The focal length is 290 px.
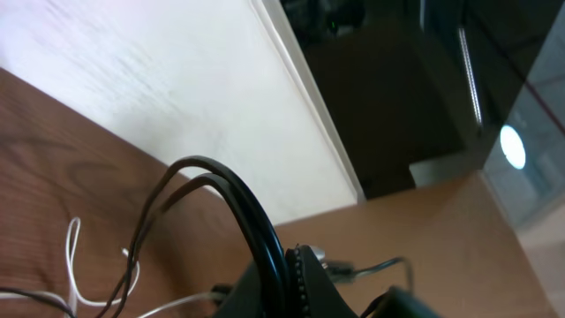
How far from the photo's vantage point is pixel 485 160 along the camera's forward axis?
0.977 metres

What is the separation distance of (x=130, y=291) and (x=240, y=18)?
468 millimetres

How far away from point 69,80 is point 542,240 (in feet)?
9.945

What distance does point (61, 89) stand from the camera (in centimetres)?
44.1

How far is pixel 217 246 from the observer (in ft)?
2.508

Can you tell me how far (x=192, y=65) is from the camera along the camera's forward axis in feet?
1.427

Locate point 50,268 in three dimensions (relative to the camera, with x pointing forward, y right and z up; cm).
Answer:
(38.0, -31.3, -14.6)

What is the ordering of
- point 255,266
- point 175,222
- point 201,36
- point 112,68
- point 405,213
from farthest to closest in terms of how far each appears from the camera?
1. point 405,213
2. point 175,222
3. point 112,68
4. point 201,36
5. point 255,266

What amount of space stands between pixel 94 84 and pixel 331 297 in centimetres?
50.9

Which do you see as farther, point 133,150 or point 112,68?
point 133,150

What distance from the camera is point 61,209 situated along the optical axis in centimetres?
41.3

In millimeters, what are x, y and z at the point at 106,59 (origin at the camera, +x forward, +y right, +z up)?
(406, -254, 142)

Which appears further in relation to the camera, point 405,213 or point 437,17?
point 405,213

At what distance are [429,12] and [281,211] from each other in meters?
0.730

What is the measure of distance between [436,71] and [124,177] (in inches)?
27.12

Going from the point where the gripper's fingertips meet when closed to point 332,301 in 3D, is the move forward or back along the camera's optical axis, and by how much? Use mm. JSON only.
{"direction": "back", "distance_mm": 35}

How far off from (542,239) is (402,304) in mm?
2712

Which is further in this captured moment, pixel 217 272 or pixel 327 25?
pixel 217 272

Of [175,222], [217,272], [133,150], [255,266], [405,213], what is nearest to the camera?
[255,266]

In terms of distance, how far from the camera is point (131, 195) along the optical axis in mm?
541

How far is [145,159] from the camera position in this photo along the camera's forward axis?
0.604m

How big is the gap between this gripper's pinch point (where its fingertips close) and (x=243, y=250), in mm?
839

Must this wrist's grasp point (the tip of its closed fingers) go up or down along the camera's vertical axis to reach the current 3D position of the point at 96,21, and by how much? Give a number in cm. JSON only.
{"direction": "up", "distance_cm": 20.7}

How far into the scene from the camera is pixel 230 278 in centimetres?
77.9

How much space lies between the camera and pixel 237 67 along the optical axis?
0.448 metres

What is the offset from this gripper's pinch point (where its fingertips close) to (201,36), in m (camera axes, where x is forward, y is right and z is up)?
(0.298, -0.113, 0.202)

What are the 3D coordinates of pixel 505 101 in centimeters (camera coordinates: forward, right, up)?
(77.5, 60.4, 15.9)
